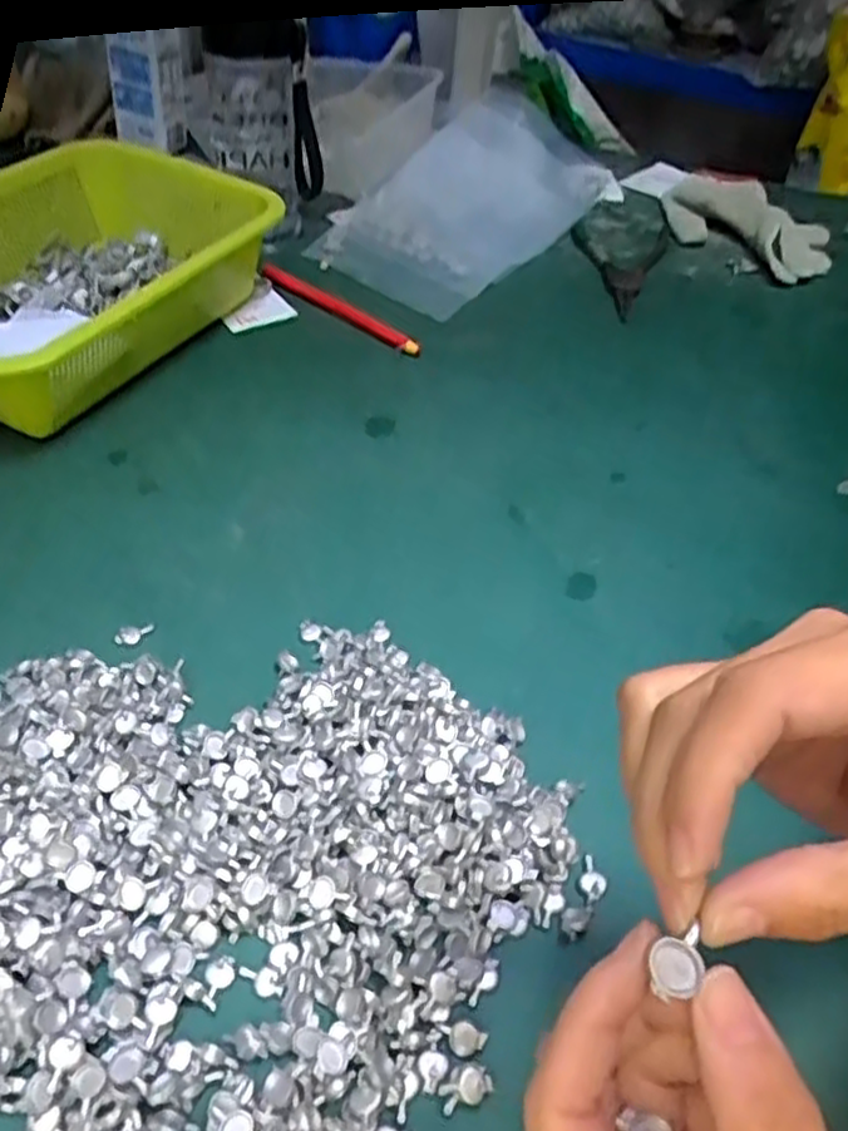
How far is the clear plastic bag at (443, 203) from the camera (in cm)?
75.3
